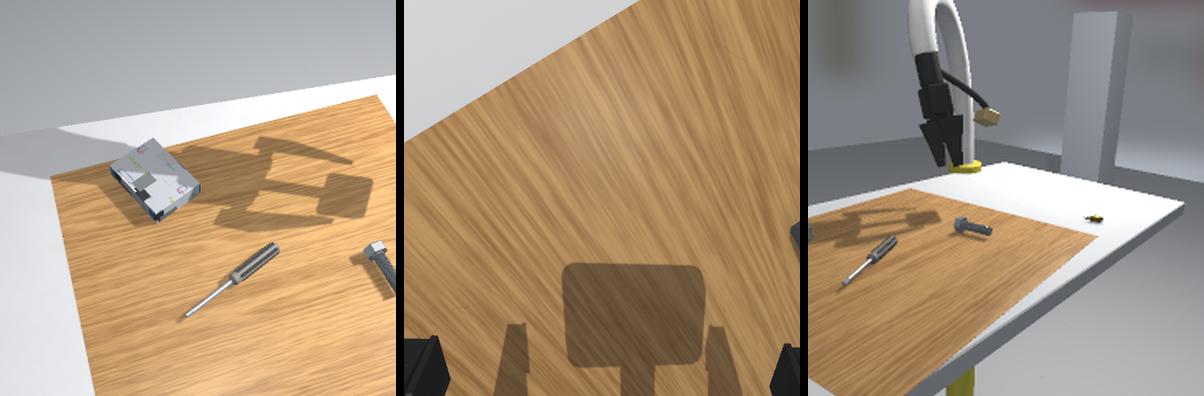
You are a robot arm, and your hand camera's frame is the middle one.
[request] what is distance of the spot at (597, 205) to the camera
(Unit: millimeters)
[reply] around 184 mm
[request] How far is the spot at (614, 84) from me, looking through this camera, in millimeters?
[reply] around 164 mm
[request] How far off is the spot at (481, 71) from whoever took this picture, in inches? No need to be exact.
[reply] around 6 in
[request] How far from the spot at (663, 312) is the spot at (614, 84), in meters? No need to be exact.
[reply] around 0.12 m
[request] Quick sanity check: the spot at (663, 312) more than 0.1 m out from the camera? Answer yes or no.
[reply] yes
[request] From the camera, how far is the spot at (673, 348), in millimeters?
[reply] around 228 mm
